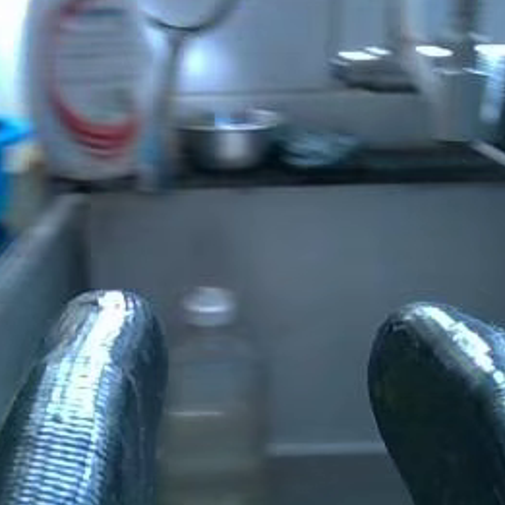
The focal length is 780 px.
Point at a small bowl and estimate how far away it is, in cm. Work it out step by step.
Location: (225, 142)
Edge pixels: (184, 144), (276, 136)
Size in the image = √((276 - 184)² + (144 - 136)²) = 92 px
True size ≈ 6.6 cm
Distance = focal length × true size / size in the image = 780 × 6.6 / 92 = 56.0 cm
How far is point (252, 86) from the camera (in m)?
0.580
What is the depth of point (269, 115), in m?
0.570
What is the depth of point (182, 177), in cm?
55.3
